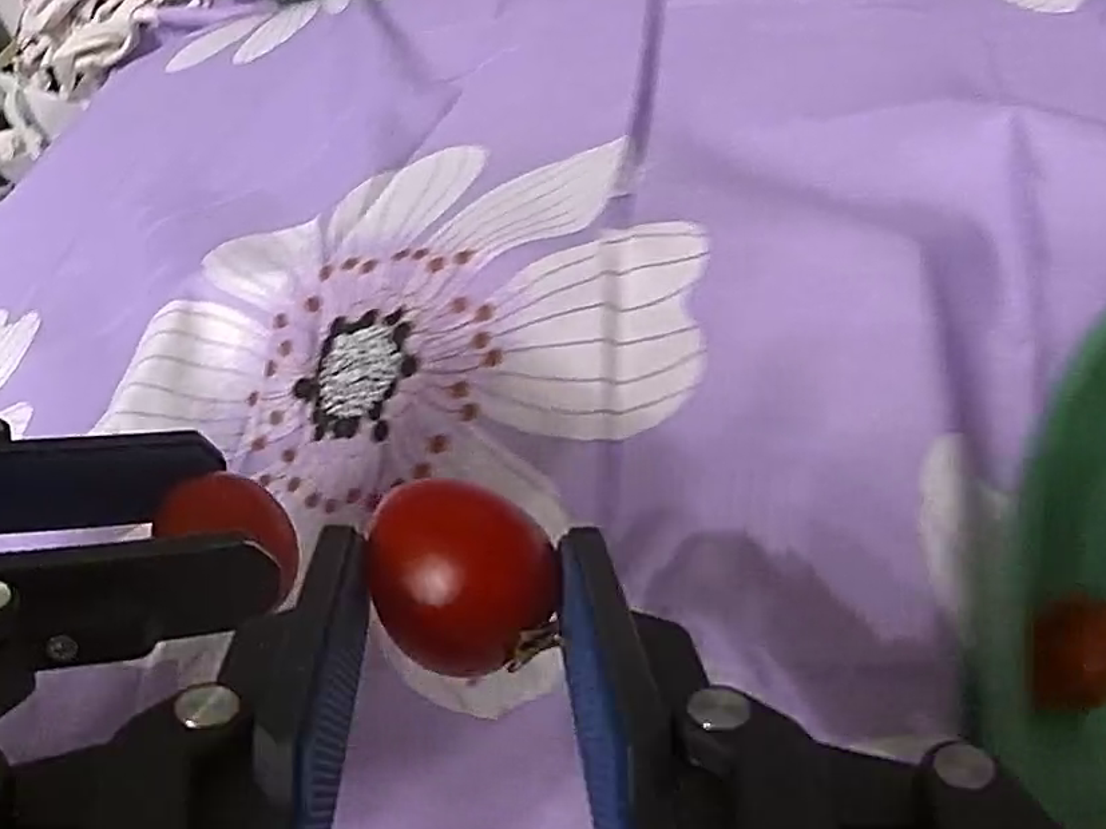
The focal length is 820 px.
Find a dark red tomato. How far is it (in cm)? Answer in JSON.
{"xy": [462, 572], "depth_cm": 10.7}
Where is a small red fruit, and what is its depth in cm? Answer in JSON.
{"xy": [209, 500], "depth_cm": 14.3}
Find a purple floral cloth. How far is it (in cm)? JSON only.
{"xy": [729, 248], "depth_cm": 24.5}
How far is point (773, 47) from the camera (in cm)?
35.2
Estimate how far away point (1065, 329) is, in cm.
20.8
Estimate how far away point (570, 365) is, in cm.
25.0
